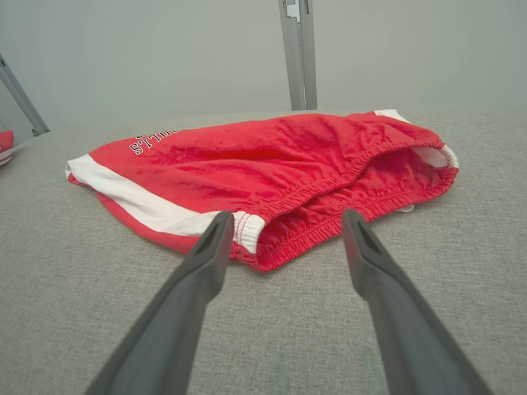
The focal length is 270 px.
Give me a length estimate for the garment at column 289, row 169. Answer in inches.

12.3 in

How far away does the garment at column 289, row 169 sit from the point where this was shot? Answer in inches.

9.9 in

